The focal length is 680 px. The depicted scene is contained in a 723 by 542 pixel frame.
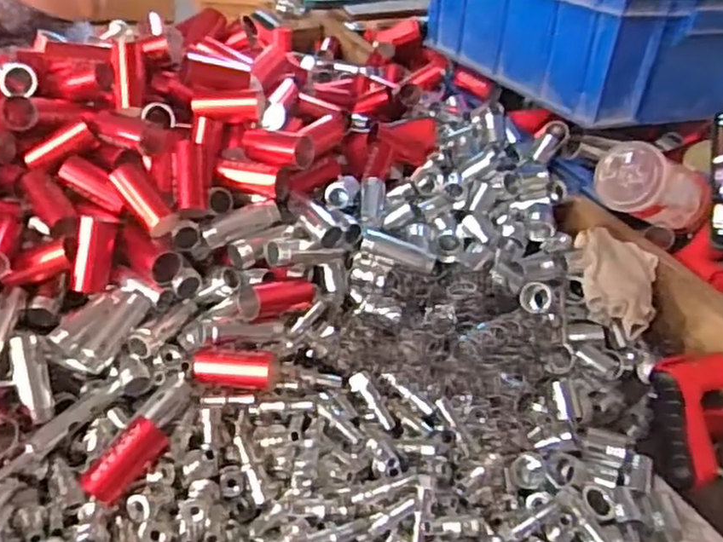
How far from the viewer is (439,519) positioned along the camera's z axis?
1.700 feet

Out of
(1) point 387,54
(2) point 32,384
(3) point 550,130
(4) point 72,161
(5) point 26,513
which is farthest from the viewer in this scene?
(1) point 387,54

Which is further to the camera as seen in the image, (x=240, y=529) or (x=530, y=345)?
(x=530, y=345)

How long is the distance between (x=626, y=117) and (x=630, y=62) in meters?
0.059

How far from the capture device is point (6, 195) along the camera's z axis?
1.973 feet

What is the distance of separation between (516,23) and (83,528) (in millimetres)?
731

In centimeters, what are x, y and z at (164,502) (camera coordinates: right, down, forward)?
(-14.4, 16.9, 49.4)

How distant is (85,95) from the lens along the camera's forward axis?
0.641m

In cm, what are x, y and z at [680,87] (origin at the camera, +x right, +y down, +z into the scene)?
(36.2, -20.9, 79.0)

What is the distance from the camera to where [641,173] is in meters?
0.667

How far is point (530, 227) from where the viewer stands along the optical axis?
29.38 inches

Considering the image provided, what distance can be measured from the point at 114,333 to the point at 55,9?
38.60 inches

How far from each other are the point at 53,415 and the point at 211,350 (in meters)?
0.134

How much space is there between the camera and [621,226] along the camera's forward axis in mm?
761

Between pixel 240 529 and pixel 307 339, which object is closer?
pixel 240 529

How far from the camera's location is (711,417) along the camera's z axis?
713mm

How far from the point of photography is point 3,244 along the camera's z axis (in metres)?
0.553

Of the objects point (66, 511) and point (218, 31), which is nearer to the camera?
point (66, 511)

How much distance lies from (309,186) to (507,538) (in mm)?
349

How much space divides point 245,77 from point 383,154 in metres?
0.174

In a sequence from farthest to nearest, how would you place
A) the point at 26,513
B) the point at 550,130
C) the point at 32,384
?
1. the point at 550,130
2. the point at 32,384
3. the point at 26,513

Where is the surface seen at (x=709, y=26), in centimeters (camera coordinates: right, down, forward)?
(36.7, -25.7, 73.5)

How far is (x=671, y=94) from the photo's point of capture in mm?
789
